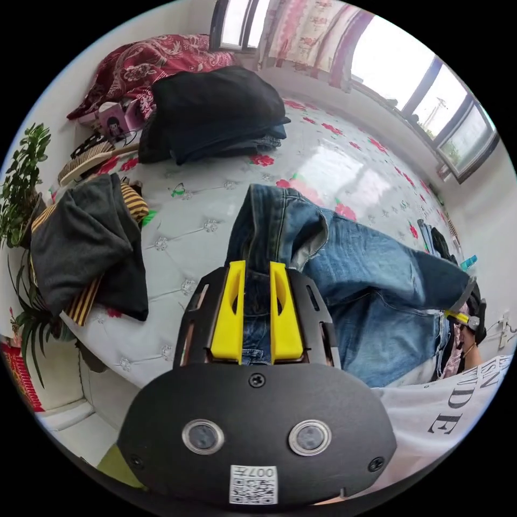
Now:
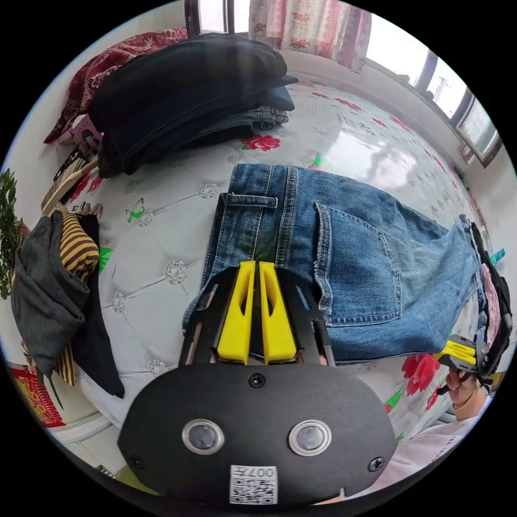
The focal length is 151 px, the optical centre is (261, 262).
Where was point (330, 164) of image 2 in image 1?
[305, 179]
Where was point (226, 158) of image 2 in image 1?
[240, 167]
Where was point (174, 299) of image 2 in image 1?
[207, 241]
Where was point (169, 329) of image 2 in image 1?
[200, 259]
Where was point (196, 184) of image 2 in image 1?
[221, 180]
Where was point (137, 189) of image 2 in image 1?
[176, 176]
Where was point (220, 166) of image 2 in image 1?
[236, 172]
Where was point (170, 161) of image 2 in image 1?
[201, 162]
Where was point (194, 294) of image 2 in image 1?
[220, 239]
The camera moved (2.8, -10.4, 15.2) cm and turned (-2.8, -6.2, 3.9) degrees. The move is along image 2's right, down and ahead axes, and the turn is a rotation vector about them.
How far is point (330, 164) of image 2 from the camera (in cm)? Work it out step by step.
In image 1: (305, 179)
Lens distortion: too large to triangulate
Depth by eye ≈ 25.9 cm
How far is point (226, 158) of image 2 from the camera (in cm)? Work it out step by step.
In image 1: (240, 167)
Lens distortion: too large to triangulate
Depth by eye ≈ 25.2 cm
